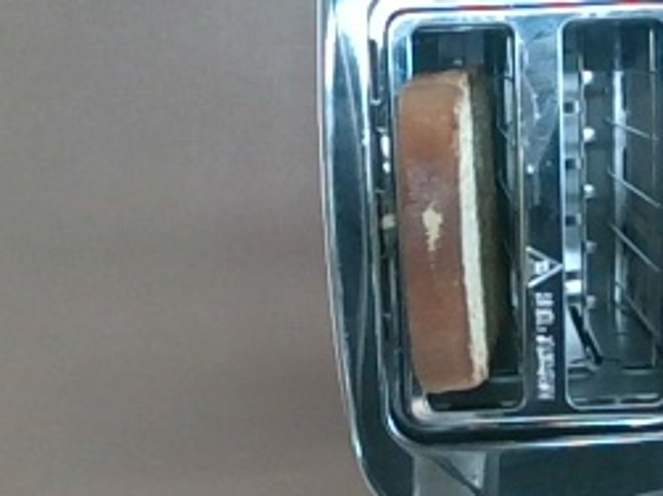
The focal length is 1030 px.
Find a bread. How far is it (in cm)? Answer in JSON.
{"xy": [445, 141], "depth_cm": 31.5}
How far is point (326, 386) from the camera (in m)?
0.565
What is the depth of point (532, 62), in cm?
35.6
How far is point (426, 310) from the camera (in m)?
0.324
